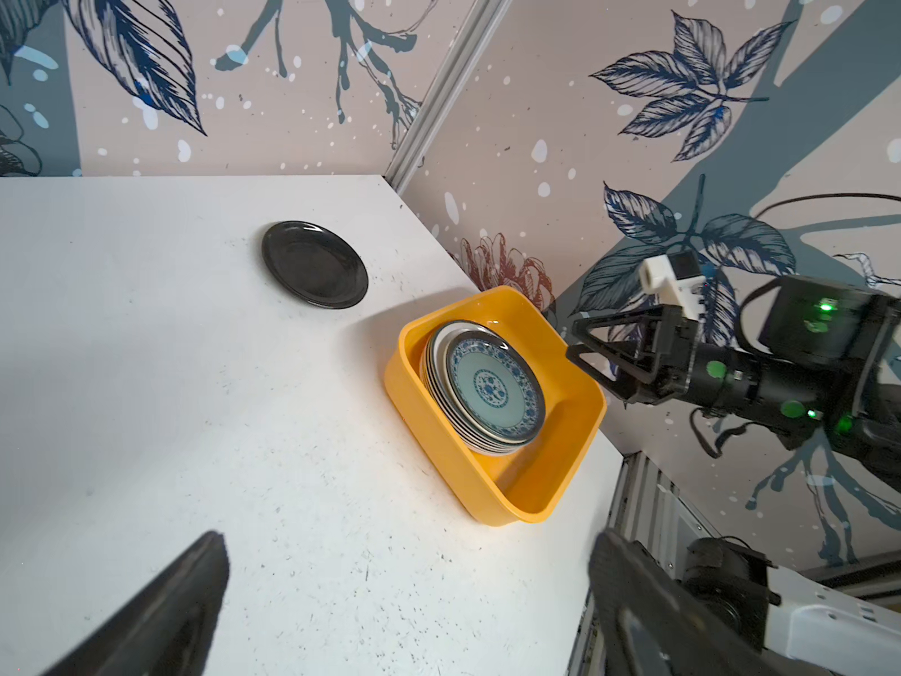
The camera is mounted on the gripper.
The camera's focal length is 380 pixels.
The sideways direction that takes the gripper away from the yellow plastic bin near column 490, row 484 is left.
As seen in the photo, from the blue-patterned plate near column 490, row 376 the gripper is off to the left.
The way the blue-patterned plate near column 490, row 376 must go, vertically in the frame, to land at the yellow plastic bin near column 490, row 484 is down.
